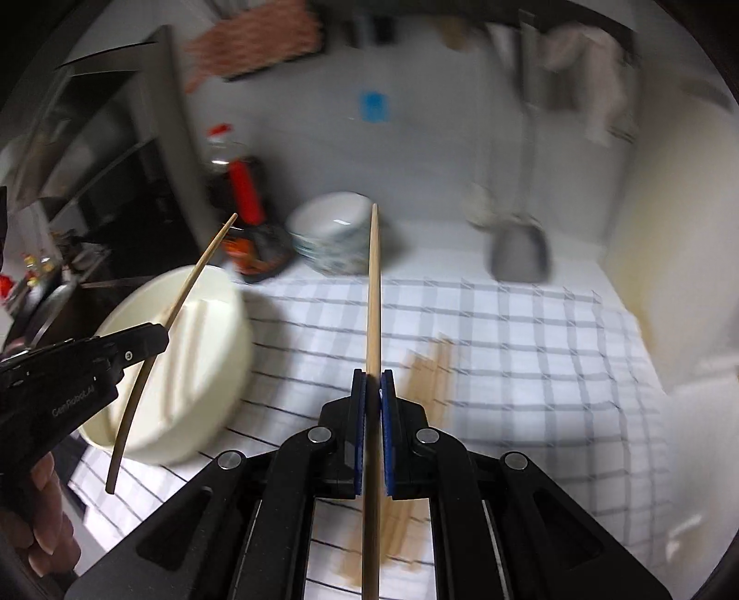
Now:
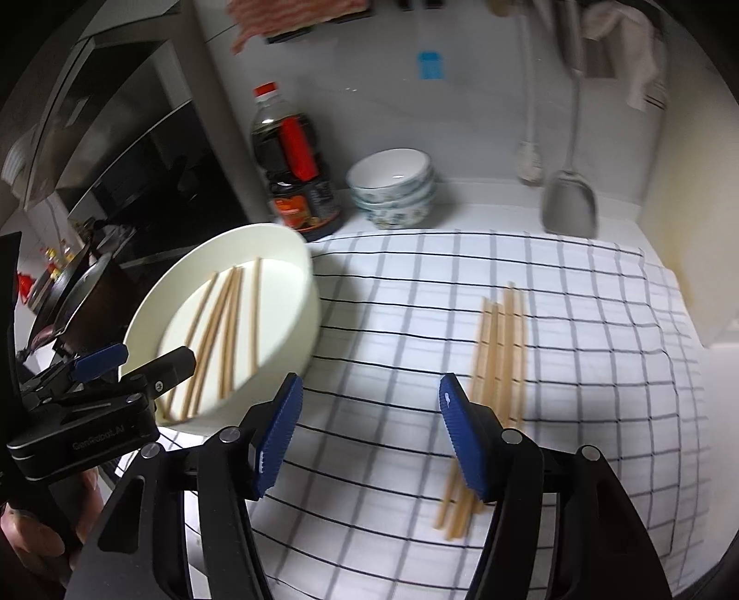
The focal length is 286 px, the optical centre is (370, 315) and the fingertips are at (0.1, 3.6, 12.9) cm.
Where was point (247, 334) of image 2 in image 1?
[185, 372]
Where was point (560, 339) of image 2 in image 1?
[492, 394]
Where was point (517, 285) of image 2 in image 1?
[448, 336]
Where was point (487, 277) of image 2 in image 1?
[418, 328]
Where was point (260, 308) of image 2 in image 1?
[198, 348]
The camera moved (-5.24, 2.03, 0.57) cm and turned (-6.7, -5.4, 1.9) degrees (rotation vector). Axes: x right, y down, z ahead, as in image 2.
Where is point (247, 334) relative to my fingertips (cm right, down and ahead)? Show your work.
In image 1: (185, 372)
Lens distortion: too large to triangulate
Estimated depth ~ 31.3 cm
Right of the camera ~ -14.5 cm
Down from the camera ~ 2.3 cm
From the fingertips = (right, down, depth) - fingertips = (-14.5, 2.3, 31.3) - (0.1, 3.6, 12.9) = (-14.6, -1.3, 18.4) cm
Between the fingers? no
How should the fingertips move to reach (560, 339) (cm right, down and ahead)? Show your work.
In image 1: (492, 394)
Lens distortion: too large to triangulate
Estimated depth ~ 25.4 cm
Right of the camera ~ 20.2 cm
Down from the camera ~ 2.6 cm
From the fingertips = (right, down, depth) - fingertips = (20.2, 2.6, 25.4) - (0.1, 3.6, 12.9) = (20.1, -1.0, 12.5) cm
Between the fingers? no
